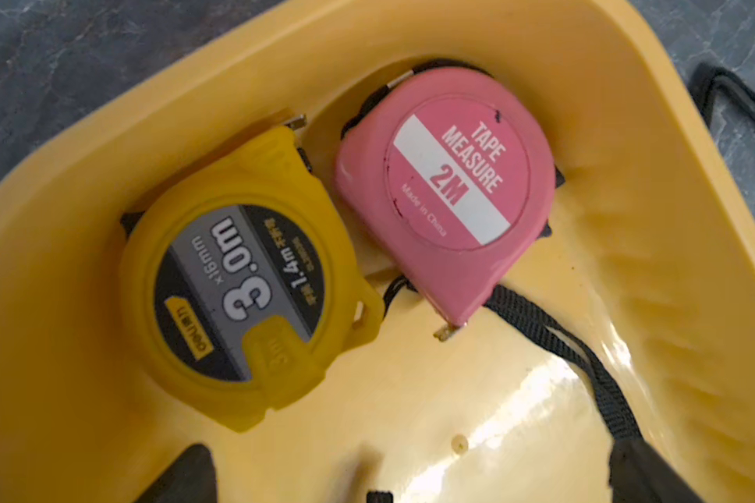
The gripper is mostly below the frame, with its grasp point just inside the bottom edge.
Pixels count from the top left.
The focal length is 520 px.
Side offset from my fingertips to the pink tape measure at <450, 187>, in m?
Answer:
Right 0.012 m.
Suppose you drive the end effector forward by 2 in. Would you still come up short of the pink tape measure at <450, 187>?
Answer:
Yes.
